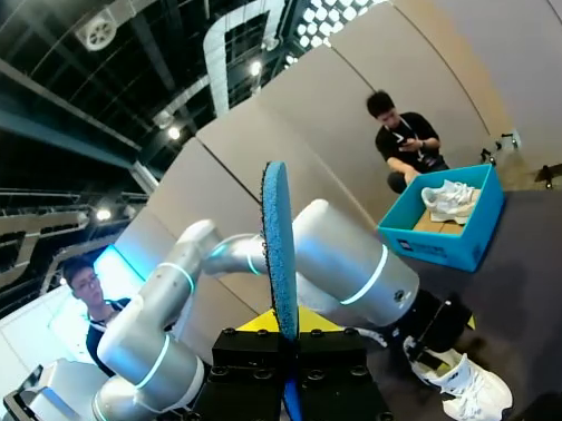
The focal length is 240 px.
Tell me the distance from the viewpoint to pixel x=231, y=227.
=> Around 5.8ft.
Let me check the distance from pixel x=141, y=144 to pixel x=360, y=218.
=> Around 19.1ft.
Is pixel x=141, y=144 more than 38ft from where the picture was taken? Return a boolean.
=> False
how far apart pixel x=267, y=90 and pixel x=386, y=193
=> Around 4.5ft.
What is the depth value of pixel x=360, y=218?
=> Around 6.6ft.
